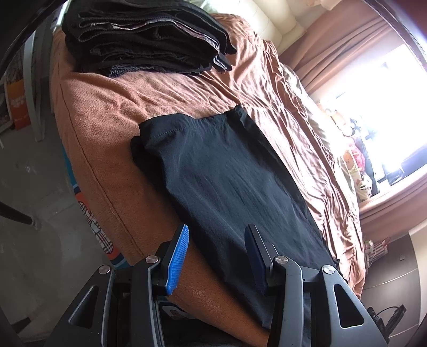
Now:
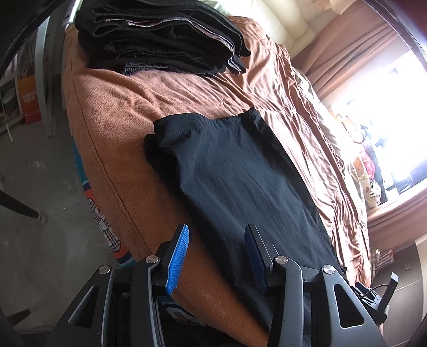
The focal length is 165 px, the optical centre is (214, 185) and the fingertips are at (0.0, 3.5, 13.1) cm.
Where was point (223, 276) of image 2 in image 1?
[213, 273]
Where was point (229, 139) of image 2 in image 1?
[215, 138]
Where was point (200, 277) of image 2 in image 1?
[191, 274]
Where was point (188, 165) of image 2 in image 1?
[173, 165]
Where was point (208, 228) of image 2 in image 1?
[195, 226]
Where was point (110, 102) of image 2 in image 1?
[97, 106]
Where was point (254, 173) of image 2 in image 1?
[241, 170]
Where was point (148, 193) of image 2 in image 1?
[136, 194]
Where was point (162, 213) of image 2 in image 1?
[151, 213]
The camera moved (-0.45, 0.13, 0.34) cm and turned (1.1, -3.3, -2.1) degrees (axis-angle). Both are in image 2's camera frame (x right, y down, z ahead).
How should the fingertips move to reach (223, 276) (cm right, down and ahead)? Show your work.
Match in image 1: (213, 273)
Lens distortion: too large to triangulate
Depth ≈ 13.1 cm
Right of the camera ≈ 0.8 cm
Down from the camera ≈ 8.2 cm
From the fingertips = (right, down, depth) − fingertips = (0.8, 8.2, 13.1) − (0.0, 3.5, 13.1) = (0.8, 4.7, 0.0) cm
Between the fingers? no
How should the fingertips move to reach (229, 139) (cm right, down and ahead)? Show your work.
Match in image 1: (215, 138)
Lens distortion: small
Corrected for the turn = (215, 138) rotated by (-1.1, 3.3, 2.1) degrees = (226, 142)
Parallax in x = 226 − 229 = -3 px, too small to triangulate
Depth ≈ 21.8 cm
Right of the camera = (x − centre x) × depth / focal length = (229 − 214) × 21.8 / 165 = 2.0 cm
Down from the camera = (y − centre y) × depth / focal length = (139 − 185) × 21.8 / 165 = -6.1 cm
From the fingertips = (right, down, depth) − fingertips = (2.0, -6.1, 21.8) − (0.0, 3.5, 13.1) = (2.0, -9.6, 8.7) cm
Between the fingers? no
